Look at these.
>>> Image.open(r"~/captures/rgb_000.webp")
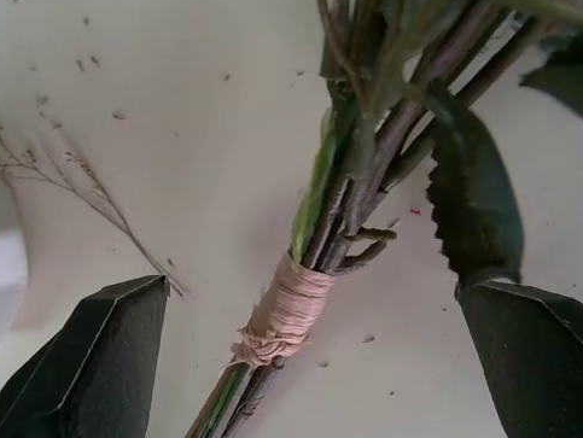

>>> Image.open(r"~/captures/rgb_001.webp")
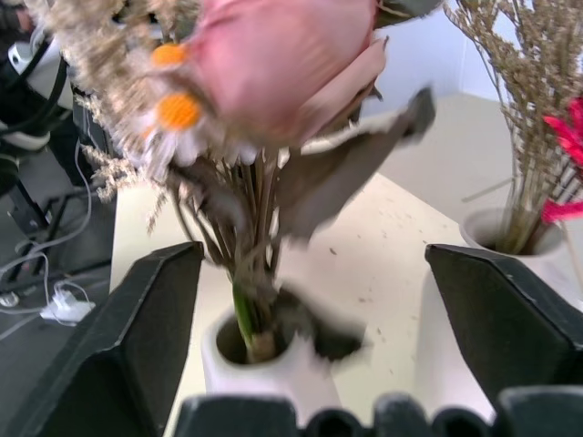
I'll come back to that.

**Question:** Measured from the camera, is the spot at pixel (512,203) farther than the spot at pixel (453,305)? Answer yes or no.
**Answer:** Yes

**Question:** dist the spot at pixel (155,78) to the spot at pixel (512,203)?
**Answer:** 0.18 m

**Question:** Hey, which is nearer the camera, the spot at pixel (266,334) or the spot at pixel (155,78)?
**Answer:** The spot at pixel (155,78)

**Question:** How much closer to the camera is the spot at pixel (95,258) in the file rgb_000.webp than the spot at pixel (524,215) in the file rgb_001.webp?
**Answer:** 0.03 m

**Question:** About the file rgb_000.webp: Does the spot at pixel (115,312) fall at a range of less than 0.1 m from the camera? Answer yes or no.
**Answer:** Yes

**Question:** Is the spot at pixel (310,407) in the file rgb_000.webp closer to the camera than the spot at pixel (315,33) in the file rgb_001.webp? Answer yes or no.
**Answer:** No

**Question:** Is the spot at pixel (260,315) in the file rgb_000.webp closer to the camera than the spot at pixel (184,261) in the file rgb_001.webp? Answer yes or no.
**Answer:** No

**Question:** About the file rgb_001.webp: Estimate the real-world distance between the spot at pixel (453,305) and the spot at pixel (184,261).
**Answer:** 0.07 m

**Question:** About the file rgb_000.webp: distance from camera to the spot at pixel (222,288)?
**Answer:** 0.13 m

